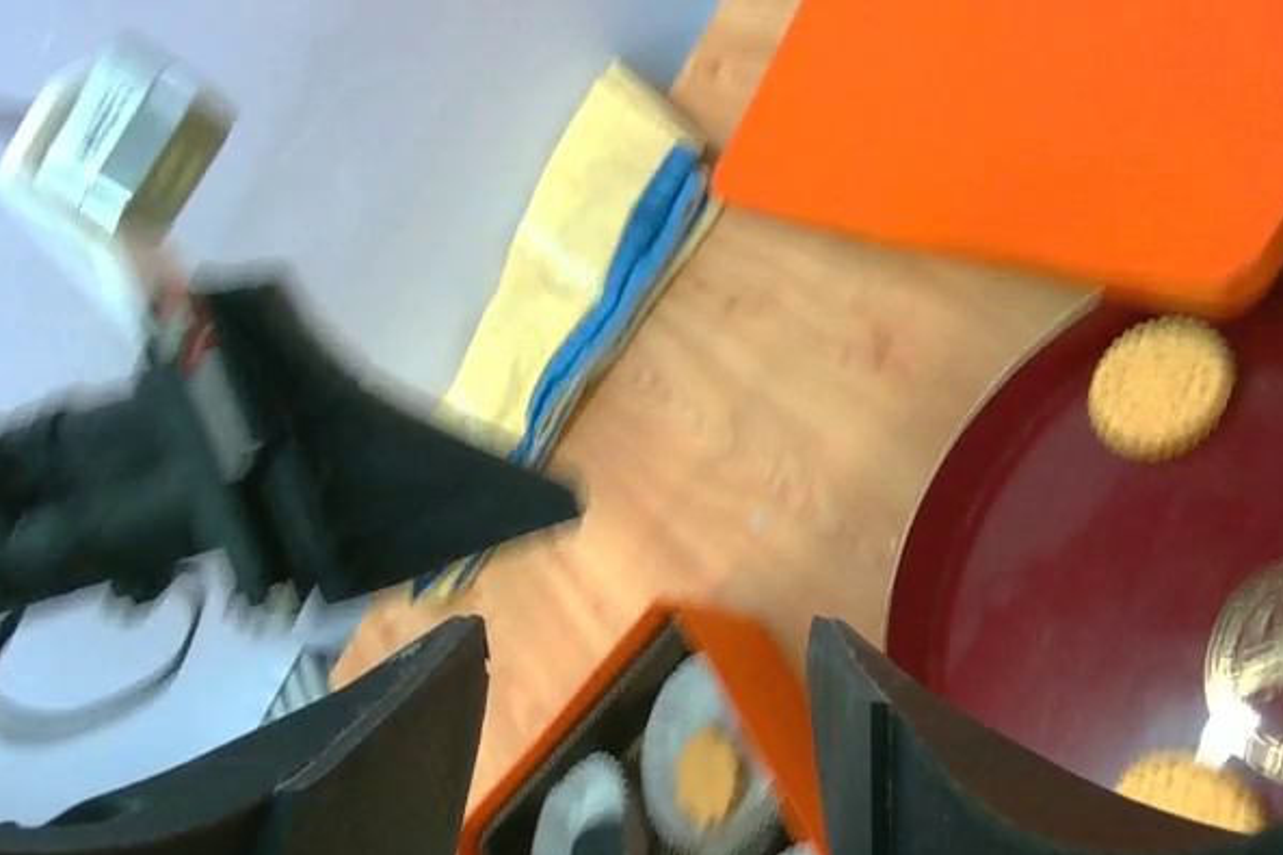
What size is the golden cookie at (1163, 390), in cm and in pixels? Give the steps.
Real size ≈ 4.9 cm
Endpoints: (1115, 343), (1207, 434)
Size in pixels = √((1207 − 1115)² + (434 − 343)²) = 129 px
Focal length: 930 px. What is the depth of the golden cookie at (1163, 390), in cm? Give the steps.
Distance = focal length × real size / size in pixels = 930 × 4.9 / 129 = 35.3 cm
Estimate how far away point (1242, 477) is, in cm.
32.1
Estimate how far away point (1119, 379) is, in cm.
34.8
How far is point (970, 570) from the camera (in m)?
0.39
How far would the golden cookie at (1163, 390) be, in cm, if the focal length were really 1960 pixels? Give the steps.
Distance = focal length × real size / size in pixels = 1960 × 4.9 / 129 = 74.4 cm
